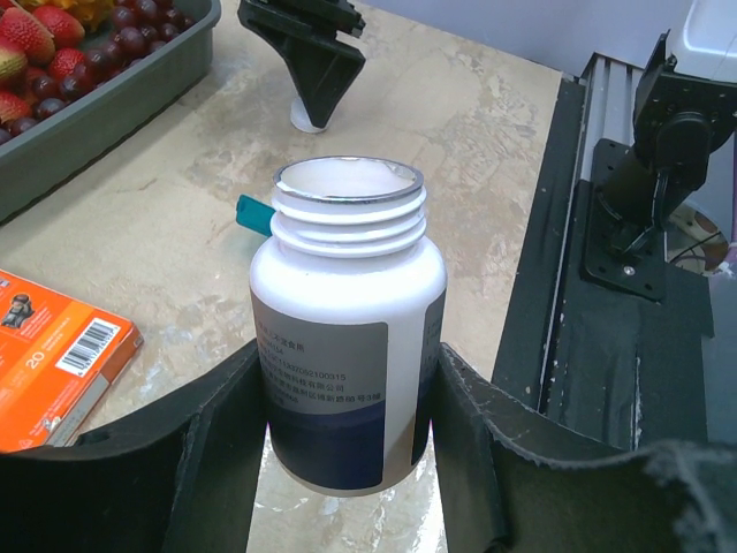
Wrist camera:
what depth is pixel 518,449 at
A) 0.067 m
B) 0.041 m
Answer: A
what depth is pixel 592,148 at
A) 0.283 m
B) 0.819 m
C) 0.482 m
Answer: C
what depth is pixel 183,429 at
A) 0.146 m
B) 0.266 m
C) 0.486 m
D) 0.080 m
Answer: D
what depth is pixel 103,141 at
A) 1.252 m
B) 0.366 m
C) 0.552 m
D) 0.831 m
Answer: B
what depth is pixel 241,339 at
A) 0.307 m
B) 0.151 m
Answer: A
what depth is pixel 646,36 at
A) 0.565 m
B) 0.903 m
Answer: A
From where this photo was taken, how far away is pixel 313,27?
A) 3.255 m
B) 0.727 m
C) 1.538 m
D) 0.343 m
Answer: D
